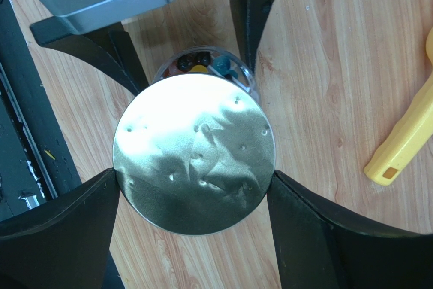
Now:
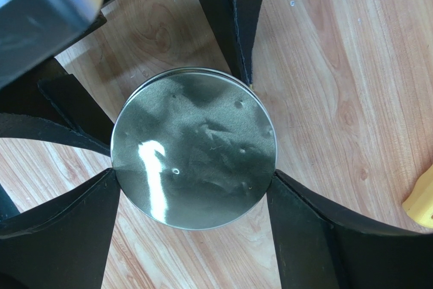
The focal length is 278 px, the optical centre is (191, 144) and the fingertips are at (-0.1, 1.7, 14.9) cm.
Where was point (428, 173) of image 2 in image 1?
[383, 145]
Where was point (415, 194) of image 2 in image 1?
[373, 161]
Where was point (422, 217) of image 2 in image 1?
[376, 176]
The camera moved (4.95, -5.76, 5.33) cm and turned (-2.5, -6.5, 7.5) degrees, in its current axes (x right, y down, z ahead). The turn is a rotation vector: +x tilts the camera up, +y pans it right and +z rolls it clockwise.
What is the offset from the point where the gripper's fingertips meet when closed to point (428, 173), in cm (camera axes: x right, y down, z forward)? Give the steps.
In image 1: (383, 145)
Lens distortion: small
With the camera's turn undone = (383, 145) rotated by (2.5, 6.5, -7.5) degrees = (432, 103)
Parallax in y = 103 − 173 = -70 px
Pixels from centre = 103 − 144 = -41 px
Depth = (focal length × move down − pixels from centre × move ahead) / parallax = (278 × (-5.76) − (-41) × 5.33) / (-70) = (-1601.28 − (-218.53)) / (-70) = -1382.75 / (-70) = 19.8 cm
Right of the camera ≈ 17.2 cm
Down from the camera ≈ 2.1 cm
Offset = (right, down, depth) − fingertips = (17.2, 2.1, 19.8) − (-0.1, 1.7, 14.9) = (17.3, 0.4, 4.9) cm
Between the fingers? no
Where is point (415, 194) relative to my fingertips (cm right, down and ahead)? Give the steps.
In image 1: (373, 161)
Lens distortion: small
With the camera's turn undone = (373, 161) rotated by (2.5, 6.5, -7.5) degrees = (422, 122)
Parallax in y = 122 − 194 = -72 px
Pixels from centre = 122 − 144 = -22 px
Depth = (focal length × move down − pixels from centre × move ahead) / parallax = (278 × (-5.76) − (-22) × 5.33) / (-72) = (-1601.28 − (-117.26)) / (-72) = -1484.02 / (-72) = 20.6 cm
Right of the camera ≈ 16.9 cm
Down from the camera ≈ 3.8 cm
Offset = (right, down, depth) − fingertips = (16.9, 3.8, 20.6) − (-0.1, 1.7, 14.9) = (17.0, 2.1, 5.7) cm
Between the fingers? no
